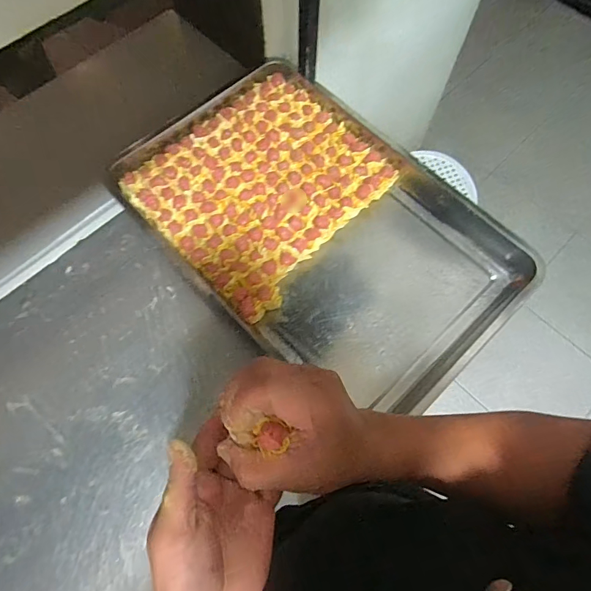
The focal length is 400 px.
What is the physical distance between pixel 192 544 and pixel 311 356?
326mm

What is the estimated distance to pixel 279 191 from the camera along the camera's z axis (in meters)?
0.628

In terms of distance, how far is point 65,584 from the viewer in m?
0.465

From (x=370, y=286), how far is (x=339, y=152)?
23.0 cm

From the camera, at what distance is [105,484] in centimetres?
50.6

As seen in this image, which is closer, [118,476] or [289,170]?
[118,476]

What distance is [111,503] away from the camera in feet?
1.628

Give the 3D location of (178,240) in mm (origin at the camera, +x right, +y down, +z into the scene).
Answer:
(-176, -82, 596)

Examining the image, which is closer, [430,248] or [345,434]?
[345,434]

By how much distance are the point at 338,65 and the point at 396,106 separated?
0.392m

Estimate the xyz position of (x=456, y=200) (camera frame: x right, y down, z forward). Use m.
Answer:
(0.249, -0.146, 0.615)

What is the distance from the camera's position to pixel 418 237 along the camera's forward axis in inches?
25.15

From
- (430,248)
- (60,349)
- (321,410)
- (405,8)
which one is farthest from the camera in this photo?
(405,8)

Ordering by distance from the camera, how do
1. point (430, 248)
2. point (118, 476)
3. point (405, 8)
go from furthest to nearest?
point (405, 8)
point (430, 248)
point (118, 476)

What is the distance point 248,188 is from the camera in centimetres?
63.3

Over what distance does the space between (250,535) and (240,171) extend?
1.697 feet

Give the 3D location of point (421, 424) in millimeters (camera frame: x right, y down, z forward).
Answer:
(110, 112, 345)

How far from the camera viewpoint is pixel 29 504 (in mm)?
495

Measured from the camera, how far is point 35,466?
51.2 cm

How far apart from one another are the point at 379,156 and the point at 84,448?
611 millimetres

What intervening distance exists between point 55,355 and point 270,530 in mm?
424

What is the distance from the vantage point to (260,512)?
1.020 feet

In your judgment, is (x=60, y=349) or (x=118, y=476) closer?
(x=118, y=476)
